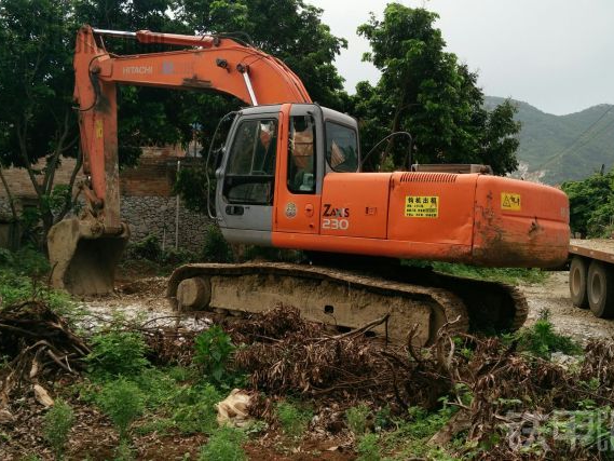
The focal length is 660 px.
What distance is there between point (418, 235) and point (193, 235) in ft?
40.5

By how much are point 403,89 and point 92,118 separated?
8.78 metres

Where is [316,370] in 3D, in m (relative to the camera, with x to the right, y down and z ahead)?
(0.08, 1.07, 5.03)

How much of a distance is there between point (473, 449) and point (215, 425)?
1.75 m

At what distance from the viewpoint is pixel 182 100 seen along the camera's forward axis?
15.2 m

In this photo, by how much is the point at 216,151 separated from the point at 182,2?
343 inches

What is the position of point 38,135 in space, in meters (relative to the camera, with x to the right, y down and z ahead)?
(-6.09, -2.16, 15.32)

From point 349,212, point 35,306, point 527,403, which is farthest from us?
point 349,212

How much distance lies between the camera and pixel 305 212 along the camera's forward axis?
7100 millimetres

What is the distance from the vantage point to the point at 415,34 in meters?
15.9

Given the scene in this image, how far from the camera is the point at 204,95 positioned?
14.3m

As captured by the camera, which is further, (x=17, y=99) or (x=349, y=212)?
(x=17, y=99)

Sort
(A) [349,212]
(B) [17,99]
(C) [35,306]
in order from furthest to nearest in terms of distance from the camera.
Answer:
(B) [17,99]
(A) [349,212]
(C) [35,306]

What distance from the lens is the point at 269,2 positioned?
15655 millimetres

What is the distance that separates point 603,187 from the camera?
124 feet

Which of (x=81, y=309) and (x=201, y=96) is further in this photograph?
(x=201, y=96)

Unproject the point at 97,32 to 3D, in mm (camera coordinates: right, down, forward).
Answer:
(-2934, -2774, 9436)

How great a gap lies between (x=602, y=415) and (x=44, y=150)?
14405 millimetres

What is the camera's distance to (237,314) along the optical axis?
7993mm

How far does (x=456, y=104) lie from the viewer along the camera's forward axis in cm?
1604

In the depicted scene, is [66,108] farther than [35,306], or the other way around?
[66,108]

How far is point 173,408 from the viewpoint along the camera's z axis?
4.76 m

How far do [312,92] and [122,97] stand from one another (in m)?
4.43
